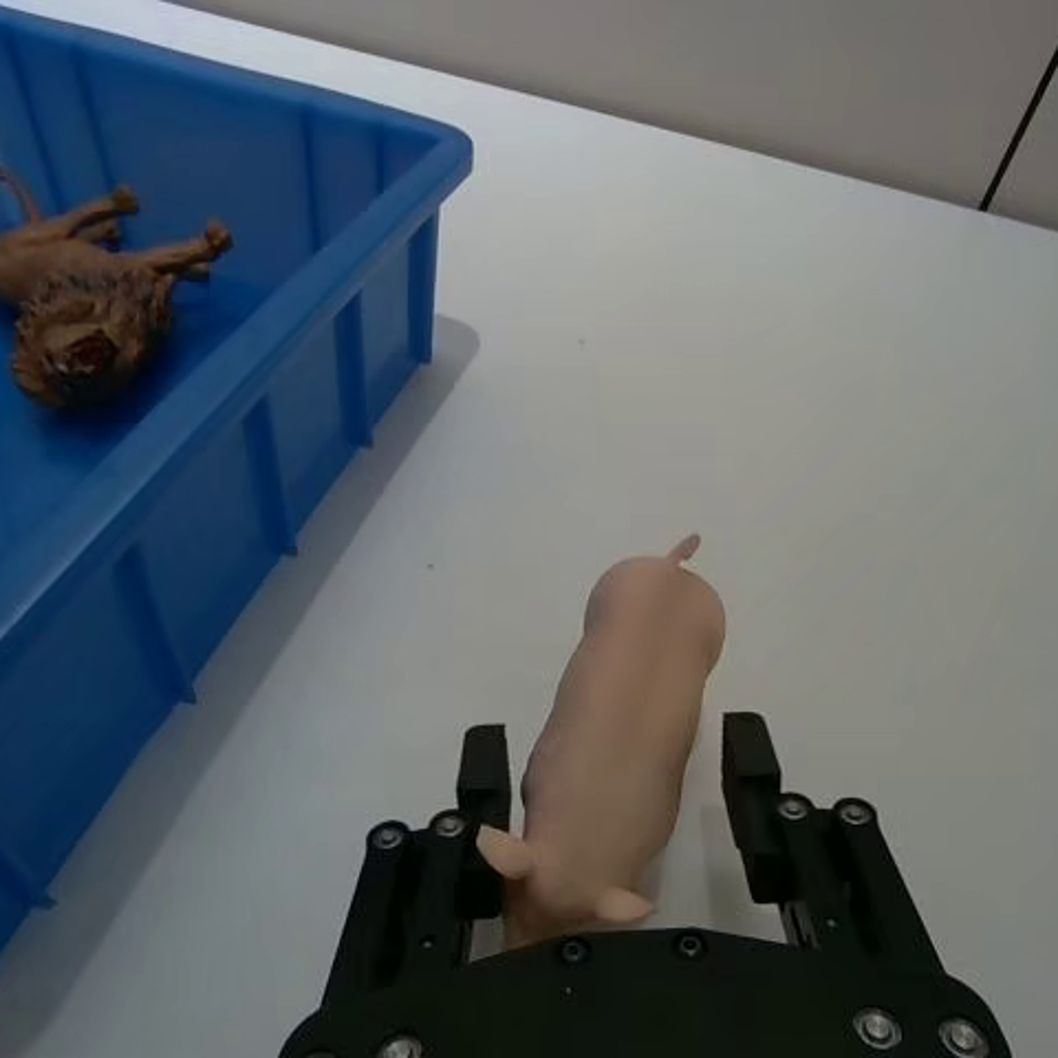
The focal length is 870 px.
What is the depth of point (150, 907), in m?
0.167
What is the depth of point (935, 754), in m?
0.216
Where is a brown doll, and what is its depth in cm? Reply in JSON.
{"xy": [87, 296], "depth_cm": 23.1}
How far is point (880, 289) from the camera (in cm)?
37.5
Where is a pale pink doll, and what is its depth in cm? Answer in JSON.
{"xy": [622, 719], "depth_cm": 15.6}
